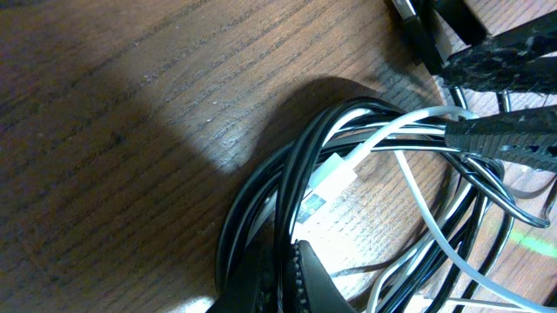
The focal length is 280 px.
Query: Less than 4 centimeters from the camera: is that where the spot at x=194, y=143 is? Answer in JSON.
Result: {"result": false}
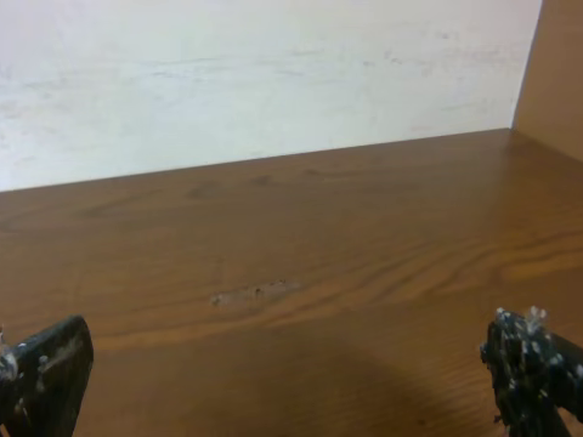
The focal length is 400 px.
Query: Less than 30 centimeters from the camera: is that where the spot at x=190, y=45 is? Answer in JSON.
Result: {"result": false}
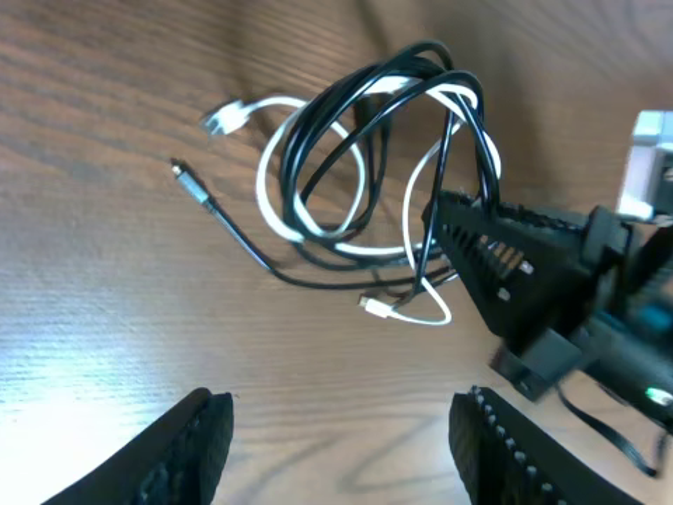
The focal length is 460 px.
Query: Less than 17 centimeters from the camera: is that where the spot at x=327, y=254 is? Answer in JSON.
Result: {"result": false}
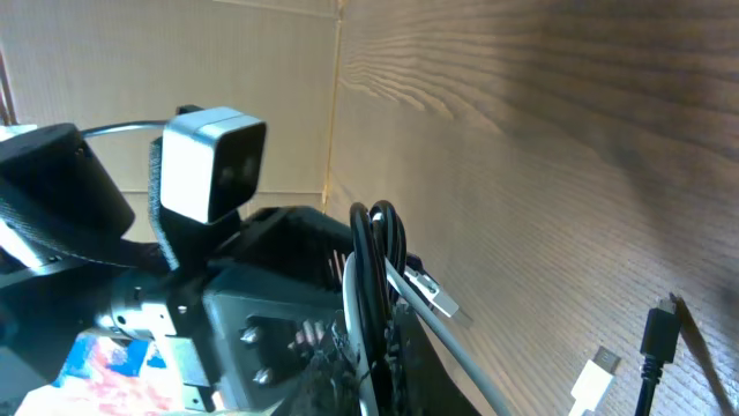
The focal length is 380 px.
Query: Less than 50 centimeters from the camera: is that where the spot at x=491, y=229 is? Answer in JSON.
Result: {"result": true}
